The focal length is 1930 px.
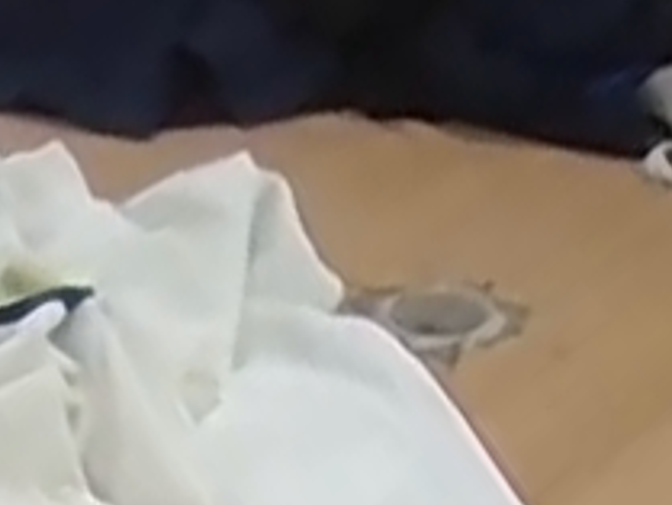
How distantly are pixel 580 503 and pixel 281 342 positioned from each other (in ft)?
0.52

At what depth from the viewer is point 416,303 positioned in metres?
0.99

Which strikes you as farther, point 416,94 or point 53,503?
point 416,94

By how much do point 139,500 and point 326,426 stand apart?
16.3cm

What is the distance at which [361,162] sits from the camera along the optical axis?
1197 mm

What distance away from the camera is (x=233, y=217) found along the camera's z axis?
0.91 meters

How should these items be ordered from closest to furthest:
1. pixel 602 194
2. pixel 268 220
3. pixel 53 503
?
pixel 53 503 → pixel 268 220 → pixel 602 194

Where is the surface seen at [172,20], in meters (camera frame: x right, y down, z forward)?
(-0.107, -0.151, 1.257)

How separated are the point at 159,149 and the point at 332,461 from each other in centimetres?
36.8

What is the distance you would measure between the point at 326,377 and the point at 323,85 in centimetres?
36.0

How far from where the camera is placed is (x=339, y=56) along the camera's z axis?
47.38 inches

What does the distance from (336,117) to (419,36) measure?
0.07 meters

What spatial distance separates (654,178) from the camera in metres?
1.13

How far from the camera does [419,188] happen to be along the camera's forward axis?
1.19 meters

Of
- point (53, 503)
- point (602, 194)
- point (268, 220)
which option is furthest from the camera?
point (602, 194)

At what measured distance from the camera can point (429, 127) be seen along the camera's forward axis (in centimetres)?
119.1

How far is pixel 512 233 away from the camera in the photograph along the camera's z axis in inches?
45.65

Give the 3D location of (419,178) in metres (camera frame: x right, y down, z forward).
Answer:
(0.052, -0.046, 1.187)

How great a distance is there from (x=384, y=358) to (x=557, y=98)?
1.041ft

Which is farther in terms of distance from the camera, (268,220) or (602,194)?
(602,194)

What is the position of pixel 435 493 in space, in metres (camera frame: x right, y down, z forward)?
(0.043, 0.104, 0.828)

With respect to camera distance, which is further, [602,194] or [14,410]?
[602,194]

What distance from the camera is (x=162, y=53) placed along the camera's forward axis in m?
1.21
